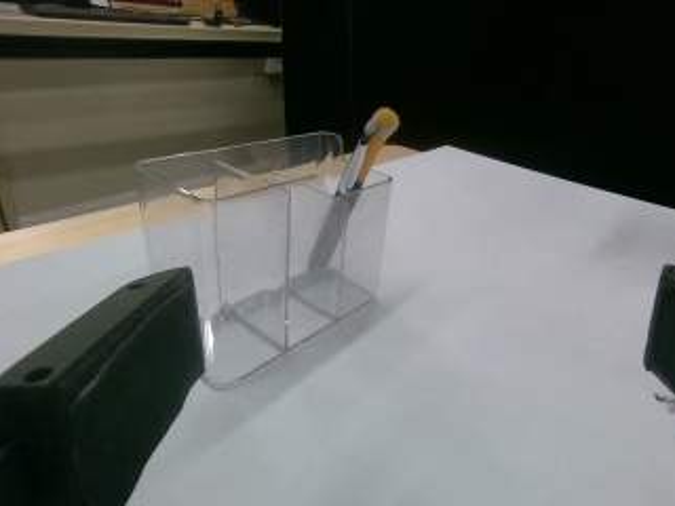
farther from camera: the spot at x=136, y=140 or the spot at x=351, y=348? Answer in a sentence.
It's the spot at x=136, y=140.
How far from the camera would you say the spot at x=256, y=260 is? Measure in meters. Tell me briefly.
0.21 meters.
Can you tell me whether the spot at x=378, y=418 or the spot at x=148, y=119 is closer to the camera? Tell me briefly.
The spot at x=378, y=418, by the look of it.
